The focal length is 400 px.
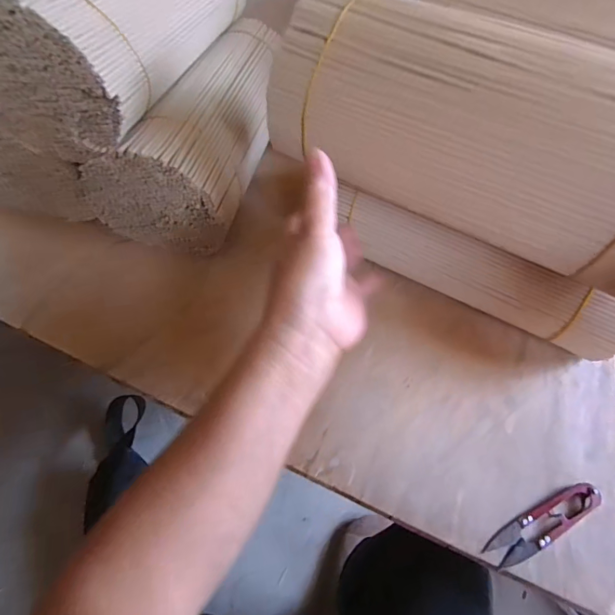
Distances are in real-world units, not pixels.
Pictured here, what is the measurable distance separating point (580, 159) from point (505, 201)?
46 millimetres

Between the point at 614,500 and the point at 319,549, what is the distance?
1.755 ft

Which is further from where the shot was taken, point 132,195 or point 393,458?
point 132,195

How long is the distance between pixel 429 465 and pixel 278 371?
17.9cm

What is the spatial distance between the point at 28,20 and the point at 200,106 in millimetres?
154

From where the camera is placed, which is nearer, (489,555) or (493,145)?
(493,145)

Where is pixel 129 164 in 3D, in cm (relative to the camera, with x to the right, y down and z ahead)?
(-15.9, -12.7, 36.1)

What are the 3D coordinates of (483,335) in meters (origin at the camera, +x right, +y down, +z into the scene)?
(0.180, 0.029, 0.414)

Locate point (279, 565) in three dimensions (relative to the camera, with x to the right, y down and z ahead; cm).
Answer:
(-4.8, 44.9, 70.3)

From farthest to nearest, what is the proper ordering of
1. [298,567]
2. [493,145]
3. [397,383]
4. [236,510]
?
[298,567], [397,383], [493,145], [236,510]

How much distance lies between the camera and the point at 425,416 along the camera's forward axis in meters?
0.359

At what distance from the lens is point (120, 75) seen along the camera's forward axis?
0.319m

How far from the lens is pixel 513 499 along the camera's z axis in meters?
0.321

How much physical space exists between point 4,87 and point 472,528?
0.526m

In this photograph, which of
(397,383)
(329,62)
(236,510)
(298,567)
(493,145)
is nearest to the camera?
(236,510)

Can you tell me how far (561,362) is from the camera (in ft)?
1.302

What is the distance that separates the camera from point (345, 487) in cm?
32.0

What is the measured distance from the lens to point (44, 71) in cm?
31.7

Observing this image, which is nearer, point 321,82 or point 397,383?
point 321,82

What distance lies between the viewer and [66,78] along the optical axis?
12.44 inches

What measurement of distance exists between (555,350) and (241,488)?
33.7 cm

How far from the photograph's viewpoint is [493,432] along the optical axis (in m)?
0.356

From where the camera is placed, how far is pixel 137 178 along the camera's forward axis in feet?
1.222
